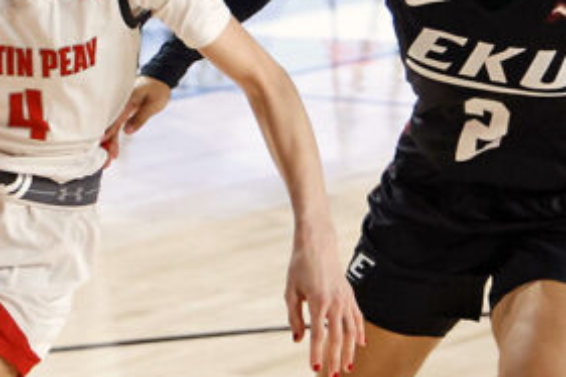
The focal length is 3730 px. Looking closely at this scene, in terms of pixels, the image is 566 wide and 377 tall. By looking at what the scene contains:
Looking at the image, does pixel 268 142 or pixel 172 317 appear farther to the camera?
pixel 172 317

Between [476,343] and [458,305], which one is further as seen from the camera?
[476,343]

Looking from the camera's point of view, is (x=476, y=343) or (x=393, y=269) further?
(x=476, y=343)

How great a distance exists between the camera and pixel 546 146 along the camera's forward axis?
6.73m

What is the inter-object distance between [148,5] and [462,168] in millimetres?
774

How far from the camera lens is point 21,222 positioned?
6519mm

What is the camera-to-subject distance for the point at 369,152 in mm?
14348

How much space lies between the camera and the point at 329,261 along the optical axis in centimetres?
596

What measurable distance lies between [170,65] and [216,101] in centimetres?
960

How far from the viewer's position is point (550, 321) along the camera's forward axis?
21.0 ft

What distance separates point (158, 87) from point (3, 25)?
2.44 ft

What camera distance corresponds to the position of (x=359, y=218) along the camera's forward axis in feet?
41.1

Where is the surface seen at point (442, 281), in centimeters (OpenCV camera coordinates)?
(29, 17, 676)

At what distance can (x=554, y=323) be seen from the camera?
6.39m

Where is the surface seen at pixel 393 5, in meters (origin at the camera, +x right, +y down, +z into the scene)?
(0.20, -0.34, 6.83)

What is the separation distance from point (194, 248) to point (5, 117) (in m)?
5.76

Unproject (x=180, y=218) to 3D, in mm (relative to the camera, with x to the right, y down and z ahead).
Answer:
(-355, 105, 12890)

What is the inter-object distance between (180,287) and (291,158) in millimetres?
5216

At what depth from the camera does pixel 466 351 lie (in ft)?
33.0

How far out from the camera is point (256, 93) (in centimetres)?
622

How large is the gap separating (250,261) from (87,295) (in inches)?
30.1
